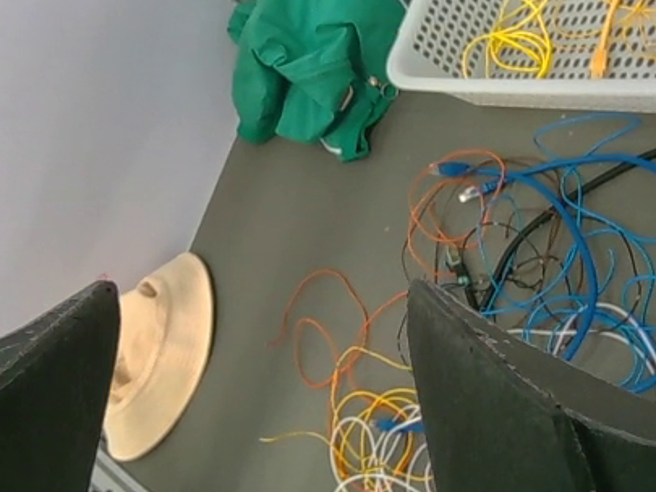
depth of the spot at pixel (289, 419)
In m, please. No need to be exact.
0.68 metres or so.
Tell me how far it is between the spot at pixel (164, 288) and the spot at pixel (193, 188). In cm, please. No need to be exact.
Approximately 21 centimetres.
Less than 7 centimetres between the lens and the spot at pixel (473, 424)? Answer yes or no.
no
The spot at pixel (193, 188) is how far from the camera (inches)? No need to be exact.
39 inches.
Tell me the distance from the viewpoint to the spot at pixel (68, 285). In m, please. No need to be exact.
Looks like 0.88 metres.
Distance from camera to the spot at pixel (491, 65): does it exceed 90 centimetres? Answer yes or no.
no
